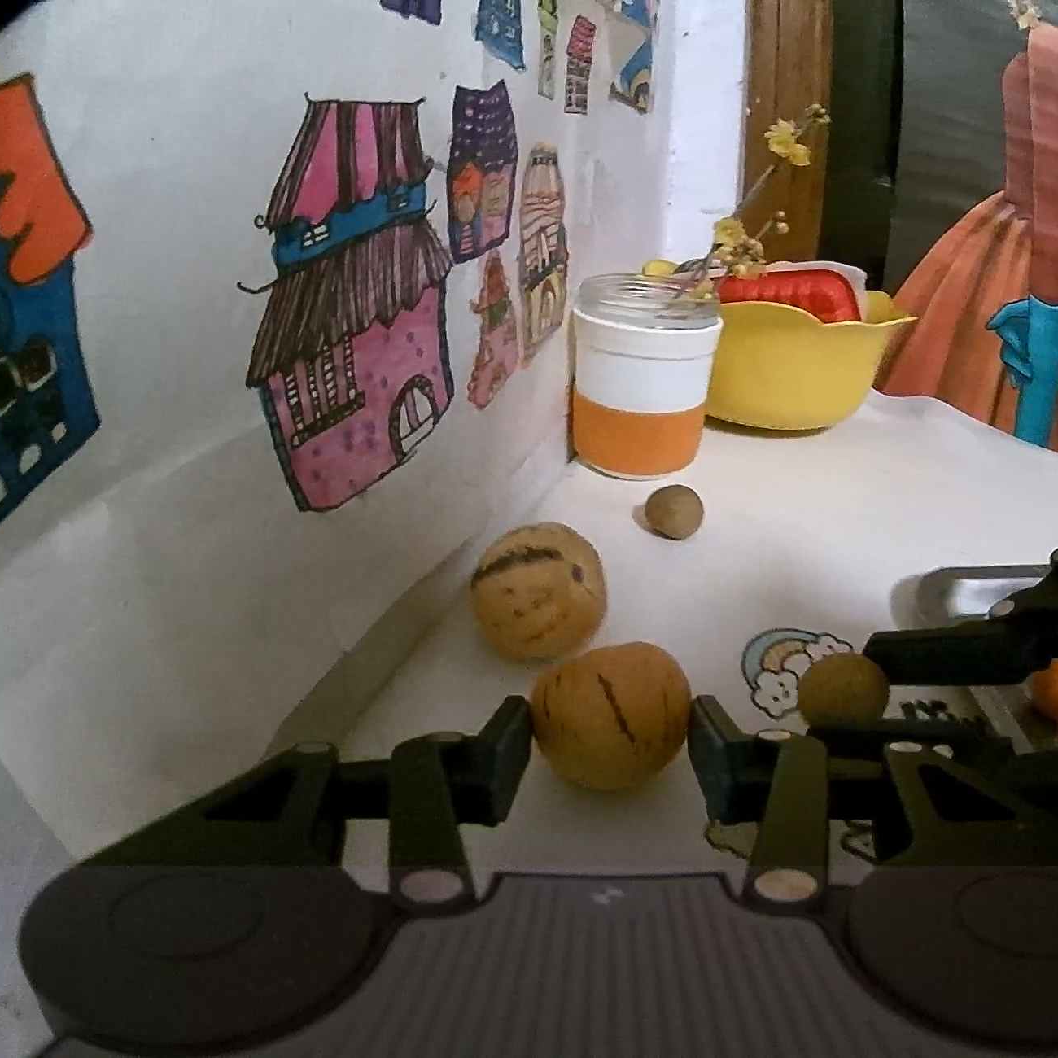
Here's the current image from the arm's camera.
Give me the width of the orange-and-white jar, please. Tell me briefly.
The orange-and-white jar: about 7.5 centimeters.

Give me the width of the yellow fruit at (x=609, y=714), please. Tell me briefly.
The yellow fruit at (x=609, y=714): about 4.1 centimeters.

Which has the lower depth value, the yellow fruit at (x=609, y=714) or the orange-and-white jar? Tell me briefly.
Should be the yellow fruit.

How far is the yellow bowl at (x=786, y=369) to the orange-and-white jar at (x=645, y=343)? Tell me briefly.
About 11.3 centimeters.

